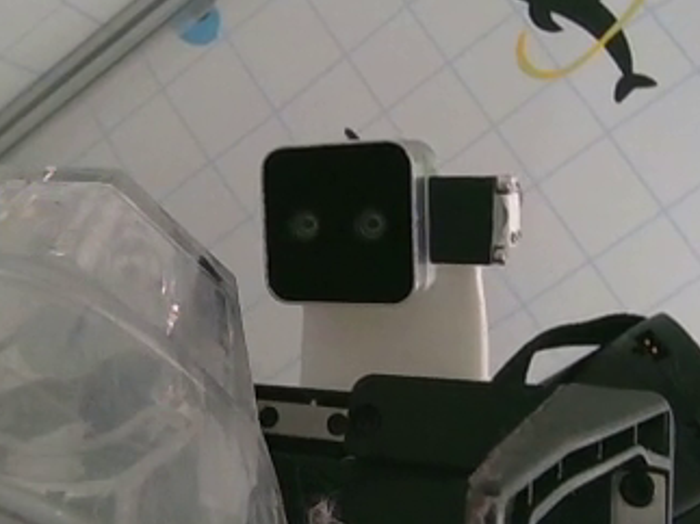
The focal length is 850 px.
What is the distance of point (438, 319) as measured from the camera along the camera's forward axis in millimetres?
231

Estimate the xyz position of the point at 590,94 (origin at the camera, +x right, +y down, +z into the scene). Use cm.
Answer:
(21.8, -15.3, 80.1)

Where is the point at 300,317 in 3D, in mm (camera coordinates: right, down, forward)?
(-50, 54, 835)

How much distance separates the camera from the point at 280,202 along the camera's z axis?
22.3 centimetres

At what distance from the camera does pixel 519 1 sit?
0.81 m

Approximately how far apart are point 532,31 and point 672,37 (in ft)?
0.40

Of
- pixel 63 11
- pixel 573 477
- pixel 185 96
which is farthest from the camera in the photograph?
pixel 185 96

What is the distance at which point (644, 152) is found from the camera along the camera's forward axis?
0.79m

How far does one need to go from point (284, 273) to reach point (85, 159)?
707mm

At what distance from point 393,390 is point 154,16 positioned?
0.72 metres

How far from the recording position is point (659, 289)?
79.1 centimetres

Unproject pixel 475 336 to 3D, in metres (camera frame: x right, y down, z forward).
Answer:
(0.033, 0.020, 0.230)

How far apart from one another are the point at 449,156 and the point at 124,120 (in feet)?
1.09

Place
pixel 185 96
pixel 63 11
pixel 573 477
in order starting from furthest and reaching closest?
1. pixel 185 96
2. pixel 63 11
3. pixel 573 477

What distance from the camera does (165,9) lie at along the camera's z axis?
32.81 inches

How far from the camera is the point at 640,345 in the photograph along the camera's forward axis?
0.26 metres

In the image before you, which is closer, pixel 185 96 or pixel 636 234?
pixel 636 234

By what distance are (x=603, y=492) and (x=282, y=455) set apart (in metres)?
0.09

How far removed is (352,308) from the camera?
0.23m

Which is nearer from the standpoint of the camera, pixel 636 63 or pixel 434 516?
pixel 434 516

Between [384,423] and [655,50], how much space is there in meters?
0.69

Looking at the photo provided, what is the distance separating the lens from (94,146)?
87.1cm

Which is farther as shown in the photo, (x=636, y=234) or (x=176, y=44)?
(x=176, y=44)
